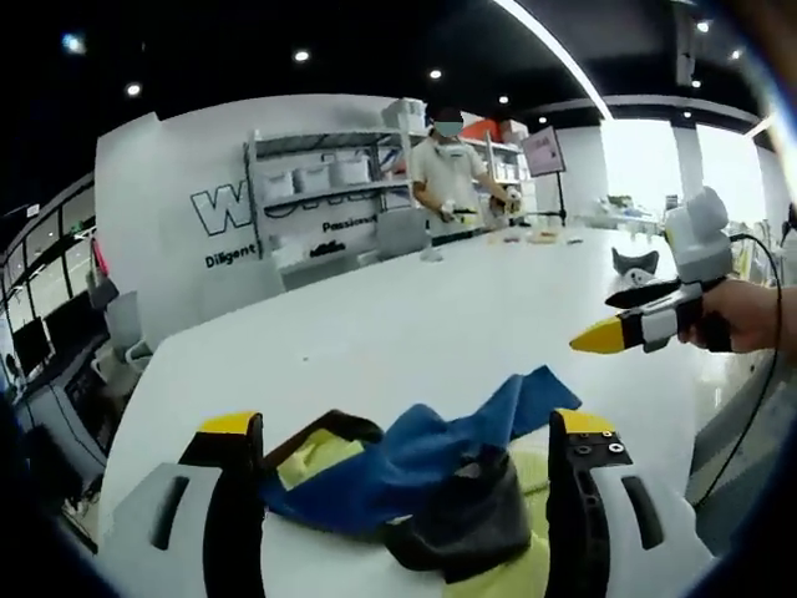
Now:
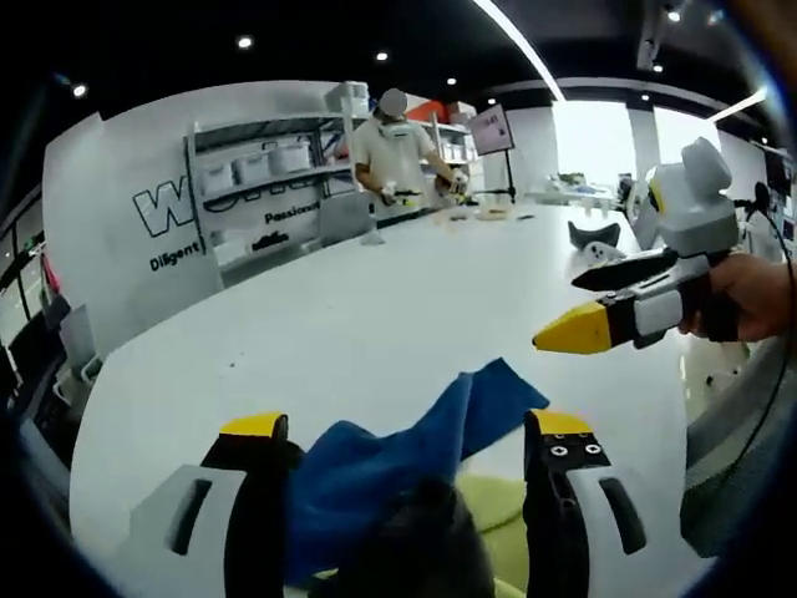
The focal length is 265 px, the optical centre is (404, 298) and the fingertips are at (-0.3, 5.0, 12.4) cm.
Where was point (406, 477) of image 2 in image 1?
[470, 446]
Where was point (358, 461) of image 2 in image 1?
[433, 433]
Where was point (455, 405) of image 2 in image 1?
[507, 399]
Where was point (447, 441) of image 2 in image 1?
[501, 425]
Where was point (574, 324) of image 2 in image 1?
[598, 332]
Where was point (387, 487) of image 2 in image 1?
[455, 453]
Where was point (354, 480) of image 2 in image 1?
[430, 446]
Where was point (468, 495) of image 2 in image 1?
[516, 461]
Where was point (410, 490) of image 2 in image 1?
[474, 453]
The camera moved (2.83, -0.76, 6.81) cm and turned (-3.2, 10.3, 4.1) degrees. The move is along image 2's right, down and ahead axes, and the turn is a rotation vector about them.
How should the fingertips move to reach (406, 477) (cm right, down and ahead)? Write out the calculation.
Match in image 1: (470, 446)
Lens distortion: too large to triangulate
Depth by eye ≈ 16.0 cm
Right of the camera ≈ 0.1 cm
Down from the camera ≈ 13.0 cm
From the fingertips = (right, down, depth) − fingertips = (0.1, 13.0, 16.0) − (-0.3, 5.0, 12.4) = (0.4, 8.0, 3.6) cm
Between the fingers? no
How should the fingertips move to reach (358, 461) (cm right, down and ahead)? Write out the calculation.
Match in image 1: (433, 433)
Lens distortion: too large to triangulate
Depth by eye ≈ 18.0 cm
Right of the camera ≈ -3.7 cm
Down from the camera ≈ 13.0 cm
From the fingertips = (right, down, depth) − fingertips = (-3.7, 13.0, 18.0) − (-0.3, 5.0, 12.4) = (-3.4, 8.0, 5.6) cm
Between the fingers? no
